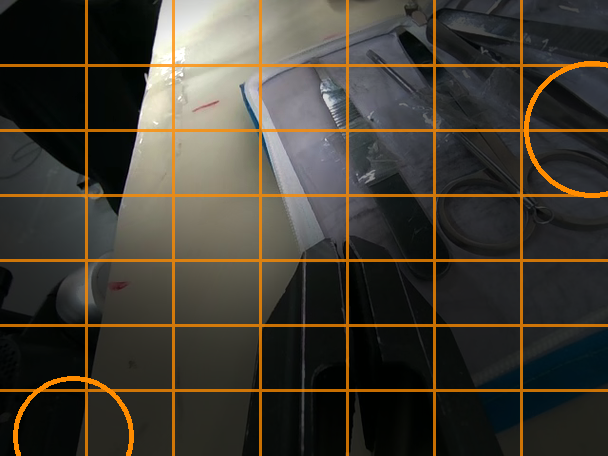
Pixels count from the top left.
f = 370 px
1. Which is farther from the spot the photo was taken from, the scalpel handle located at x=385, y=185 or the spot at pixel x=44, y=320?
the spot at pixel x=44, y=320
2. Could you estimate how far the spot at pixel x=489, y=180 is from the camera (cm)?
approx. 10.8 cm
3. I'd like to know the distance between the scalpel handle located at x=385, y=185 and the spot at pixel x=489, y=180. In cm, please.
approx. 3.0 cm
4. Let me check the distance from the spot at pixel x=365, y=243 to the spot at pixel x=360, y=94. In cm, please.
approx. 7.9 cm
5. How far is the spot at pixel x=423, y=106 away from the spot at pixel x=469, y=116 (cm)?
approx. 1.7 cm
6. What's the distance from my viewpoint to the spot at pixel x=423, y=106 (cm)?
approx. 13.2 cm
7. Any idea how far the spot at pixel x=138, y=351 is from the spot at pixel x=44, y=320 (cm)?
approx. 24.6 cm
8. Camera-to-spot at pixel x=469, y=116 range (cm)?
approx. 12.2 cm
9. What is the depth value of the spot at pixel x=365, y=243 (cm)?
approx. 9.4 cm
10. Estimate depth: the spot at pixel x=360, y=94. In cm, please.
approx. 14.8 cm
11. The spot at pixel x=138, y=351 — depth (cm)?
approx. 13.3 cm
